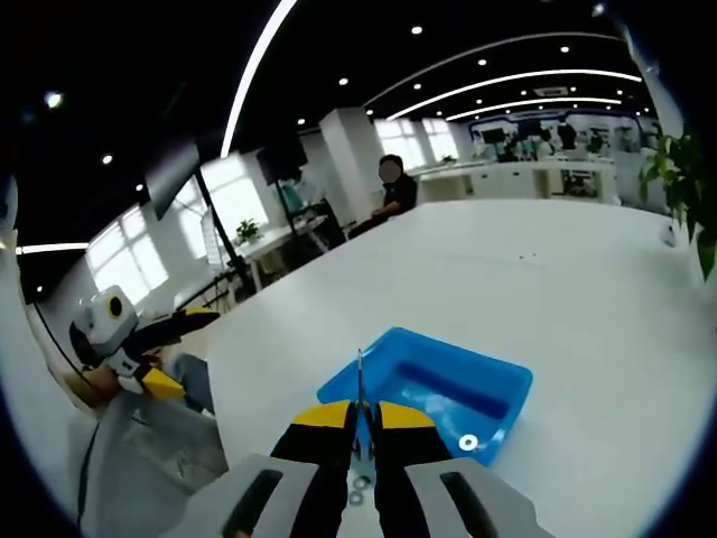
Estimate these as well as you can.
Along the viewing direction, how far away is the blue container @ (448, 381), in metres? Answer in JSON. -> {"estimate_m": 0.23}
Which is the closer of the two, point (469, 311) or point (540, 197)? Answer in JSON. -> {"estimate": "point (469, 311)"}
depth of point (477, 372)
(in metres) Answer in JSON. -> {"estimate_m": 0.19}
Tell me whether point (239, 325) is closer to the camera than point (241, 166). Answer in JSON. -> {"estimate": true}
